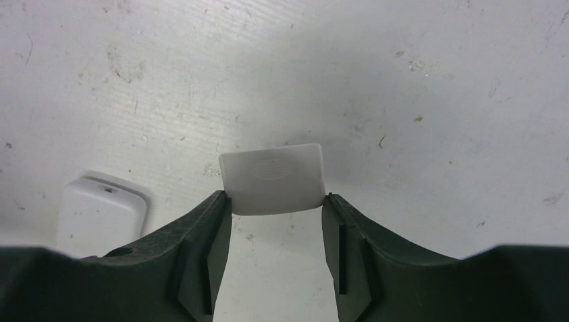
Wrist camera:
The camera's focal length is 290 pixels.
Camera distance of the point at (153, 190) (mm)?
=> 212 millimeters.
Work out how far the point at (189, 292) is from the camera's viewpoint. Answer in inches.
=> Around 3.3 inches.
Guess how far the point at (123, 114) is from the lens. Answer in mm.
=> Estimated at 192 millimeters.
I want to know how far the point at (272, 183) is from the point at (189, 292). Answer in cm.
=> I'd say 6.5 centimeters.
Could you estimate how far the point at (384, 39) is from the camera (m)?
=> That's 0.178 meters.
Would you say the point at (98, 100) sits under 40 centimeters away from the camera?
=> yes
